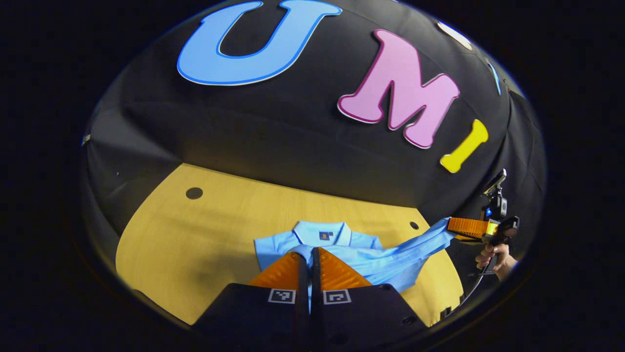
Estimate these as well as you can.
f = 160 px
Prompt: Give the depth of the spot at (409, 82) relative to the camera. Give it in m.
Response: 0.229 m

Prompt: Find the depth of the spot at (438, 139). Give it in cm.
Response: 33.5 cm

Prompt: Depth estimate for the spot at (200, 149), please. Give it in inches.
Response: 13.8 in

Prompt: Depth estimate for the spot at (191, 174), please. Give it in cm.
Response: 39.4 cm

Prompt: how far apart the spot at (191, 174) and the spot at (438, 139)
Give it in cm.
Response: 77.5 cm

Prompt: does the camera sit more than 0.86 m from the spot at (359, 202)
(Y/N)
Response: N

